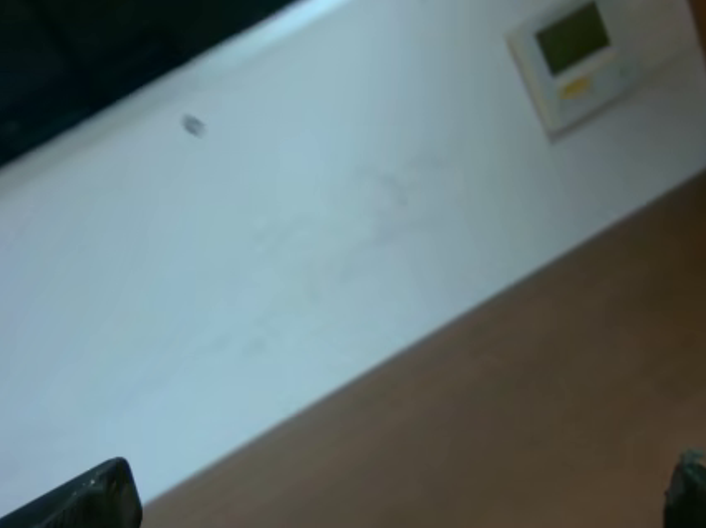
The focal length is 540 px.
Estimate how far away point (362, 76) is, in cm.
57.5
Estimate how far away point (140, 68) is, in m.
0.601
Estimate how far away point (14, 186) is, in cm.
53.1
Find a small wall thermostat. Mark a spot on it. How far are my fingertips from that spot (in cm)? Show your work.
Where the fingertips would meet: at (401, 486), depth ~ 9.5 cm
Small wall thermostat: at (579, 68), depth ~ 61.6 cm
Ahead = object depth - fingertip depth = 61.6 - 9.5 = 52.1 cm
Right of the fingertips ~ 20.3 cm
Down from the fingertips ~ -28.9 cm
Straight-line distance = sqrt(ahead**2 + right**2 + down**2) = sqrt(52.1**2 + 20.3**2 + (-28.9)**2) = 62.9 cm
